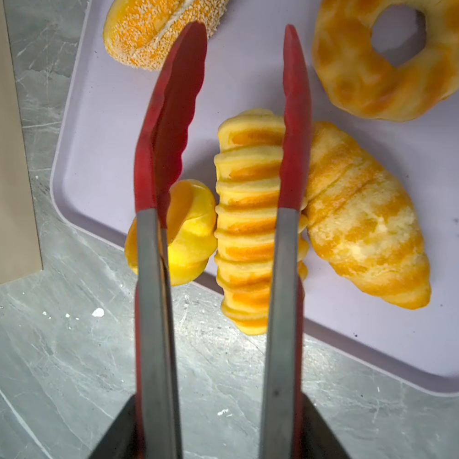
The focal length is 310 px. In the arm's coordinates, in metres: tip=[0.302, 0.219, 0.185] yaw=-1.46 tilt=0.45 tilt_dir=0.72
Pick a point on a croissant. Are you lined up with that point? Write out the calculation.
Croissant: at (366, 225)
Going straight down, the gripper lands at: (213, 408)
Gap right in the image ≈ 0.064 m
Gap up in the image ≈ 0.044 m
Image right, in the arm's axes = (cos(yaw), sin(yaw)) = (cos(-1.46), sin(-1.46)) = (0.111, -0.994)
Image up, in the arm's axes = (-sin(yaw), cos(yaw)) = (0.994, 0.111)
Move = gap right · image right + gap up · image up = 0.064 · (0.111, -0.994) + 0.044 · (0.994, 0.111) = (0.051, -0.059) m
Goal = tip + move = (0.302, 0.219) + (0.051, -0.059) = (0.353, 0.160) m
Length of the move = √(0.051² + (-0.059)²) = 0.078 m
Lined up (within 0.02 m)? 0.078 ≥ 0.02, so no
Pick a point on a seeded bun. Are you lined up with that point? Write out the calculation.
Seeded bun: at (165, 9)
Going straight down, the gripper lands at: (213, 408)
Gap right in the image ≈ -0.058 m
Gap up in the image ≈ 0.168 m
Image right, in the arm's axes = (cos(yaw), sin(yaw)) = (cos(-1.46), sin(-1.46)) = (0.111, -0.994)
Image up, in the arm's axes = (-sin(yaw), cos(yaw)) = (0.994, 0.111)
Move = gap right · image right + gap up · image up = -0.058 · (0.111, -0.994) + 0.168 · (0.994, 0.111) = (0.161, 0.076) m
Goal = tip + move = (0.302, 0.219) + (0.161, 0.076) = (0.463, 0.295) m
Length of the move = √(0.161² + 0.076²) = 0.178 m
Lined up (within 0.02 m)? 0.178 ≥ 0.02, so no
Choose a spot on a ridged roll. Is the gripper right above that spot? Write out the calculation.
Ridged roll: at (246, 215)
Going straight down, the gripper lands at: (213, 408)
Gap right in the image ≈ -0.007 m (measured in the arm's xy plane; from this camera angle, the point appears right of the landing spot)
Gap up in the image ≈ 0.050 m
Image right, in the arm's axes = (cos(yaw), sin(yaw)) = (cos(-1.46), sin(-1.46)) = (0.111, -0.994)
Image up, in the arm's axes = (-sin(yaw), cos(yaw)) = (0.994, 0.111)
Move = gap right · image right + gap up · image up = -0.007 · (0.111, -0.994) + 0.050 · (0.994, 0.111) = (0.049, 0.013) m
Goal = tip + move = (0.302, 0.219) + (0.049, 0.013) = (0.351, 0.232) m
Length of the move = √(0.049² + 0.013²) = 0.051 m
Lined up (within 0.02 m)? 0.051 ≥ 0.02, so no
